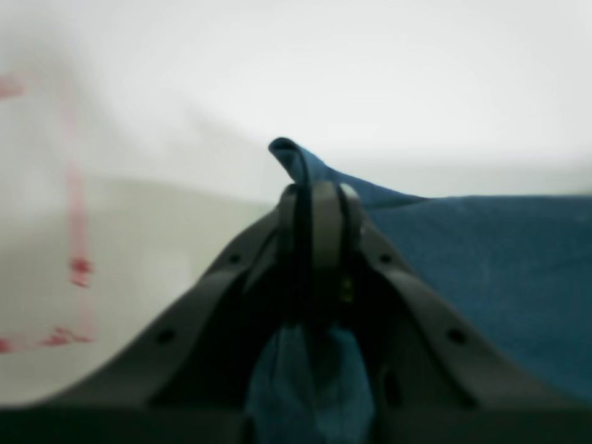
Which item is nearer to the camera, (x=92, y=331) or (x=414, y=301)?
(x=414, y=301)

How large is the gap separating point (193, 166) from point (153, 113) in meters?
0.045

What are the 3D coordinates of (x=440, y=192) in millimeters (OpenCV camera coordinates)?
(80, -16, 180)

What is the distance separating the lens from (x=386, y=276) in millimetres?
79

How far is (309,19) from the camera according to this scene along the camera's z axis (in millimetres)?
212

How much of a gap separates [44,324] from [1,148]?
118 millimetres

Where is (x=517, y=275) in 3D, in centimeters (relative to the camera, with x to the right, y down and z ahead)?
(10.9, 2.6, 15.7)

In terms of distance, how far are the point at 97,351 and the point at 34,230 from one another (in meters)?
0.084

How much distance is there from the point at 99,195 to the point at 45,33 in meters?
0.126

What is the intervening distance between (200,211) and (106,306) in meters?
0.076

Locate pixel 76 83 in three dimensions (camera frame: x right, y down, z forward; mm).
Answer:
(-142, -90, 226)

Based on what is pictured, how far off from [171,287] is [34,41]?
0.197m

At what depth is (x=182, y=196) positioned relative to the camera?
7.98 inches

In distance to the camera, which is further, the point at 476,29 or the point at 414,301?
the point at 476,29

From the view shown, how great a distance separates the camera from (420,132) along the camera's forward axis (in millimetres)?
188

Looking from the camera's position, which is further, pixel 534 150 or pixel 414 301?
pixel 534 150

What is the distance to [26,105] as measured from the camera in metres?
0.228

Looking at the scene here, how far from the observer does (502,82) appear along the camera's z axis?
0.186m

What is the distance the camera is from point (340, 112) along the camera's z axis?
19.7 cm

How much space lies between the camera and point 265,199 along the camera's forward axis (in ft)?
0.639

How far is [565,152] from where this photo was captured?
0.173 meters
